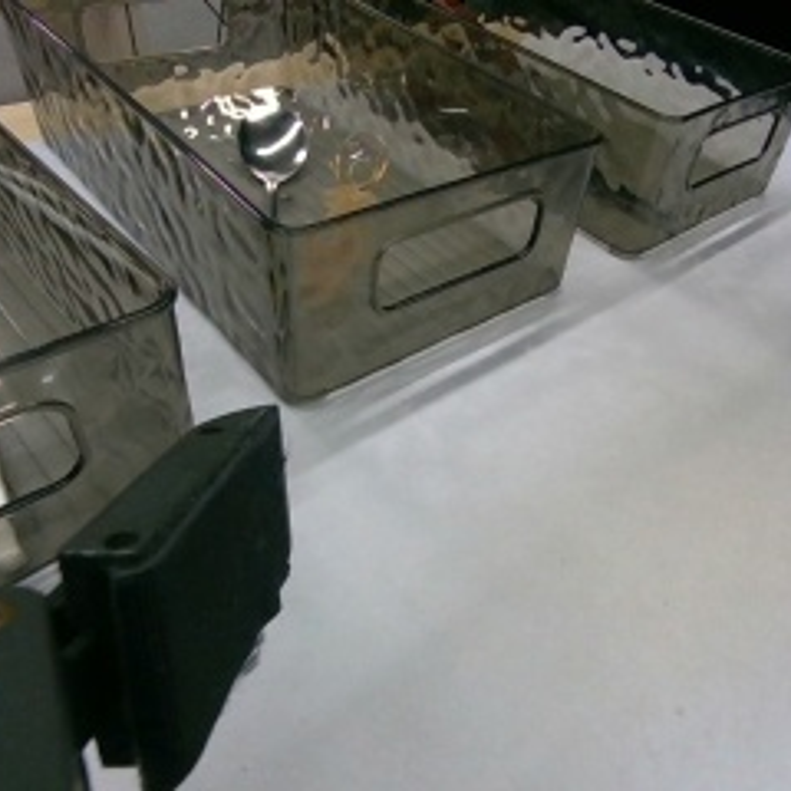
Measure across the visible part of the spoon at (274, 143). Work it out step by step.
True size: about 4.0 cm
Edge pixels: (251, 107), (294, 173)
Apparent size = sqrt((294 - 251)^2 + (173 - 107)^2) = 79 px
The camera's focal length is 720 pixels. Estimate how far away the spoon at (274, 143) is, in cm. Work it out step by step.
Distance from the camera = focal length * true size / apparent size = 720 * 4.0 / 79 = 36.5 cm
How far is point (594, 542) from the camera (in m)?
0.24
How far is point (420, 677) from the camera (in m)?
0.20
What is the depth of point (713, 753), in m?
0.20
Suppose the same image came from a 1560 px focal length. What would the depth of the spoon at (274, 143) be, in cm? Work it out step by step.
Distance from the camera = focal length * true size / apparent size = 1560 * 4.0 / 79 = 79.0 cm
